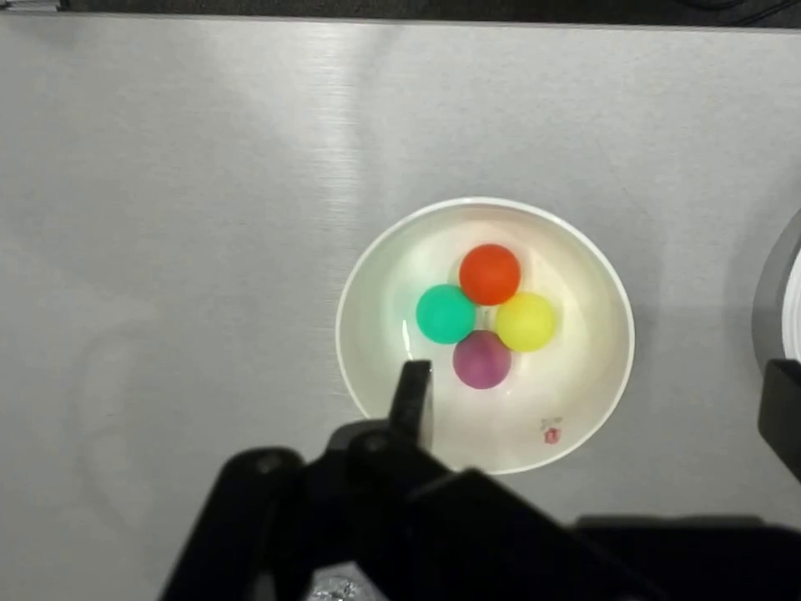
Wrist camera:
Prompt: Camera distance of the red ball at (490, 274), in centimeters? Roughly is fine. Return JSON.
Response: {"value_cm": 38}

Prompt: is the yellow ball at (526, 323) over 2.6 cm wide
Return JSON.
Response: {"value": true}

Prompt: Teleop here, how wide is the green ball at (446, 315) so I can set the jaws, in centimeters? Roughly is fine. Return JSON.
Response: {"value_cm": 4}

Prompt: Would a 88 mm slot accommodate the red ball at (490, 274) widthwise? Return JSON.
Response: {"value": true}

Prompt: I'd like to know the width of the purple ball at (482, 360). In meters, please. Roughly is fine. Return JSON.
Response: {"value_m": 0.04}

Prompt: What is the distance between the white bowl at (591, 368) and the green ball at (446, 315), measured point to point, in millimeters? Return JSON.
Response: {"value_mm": 97}

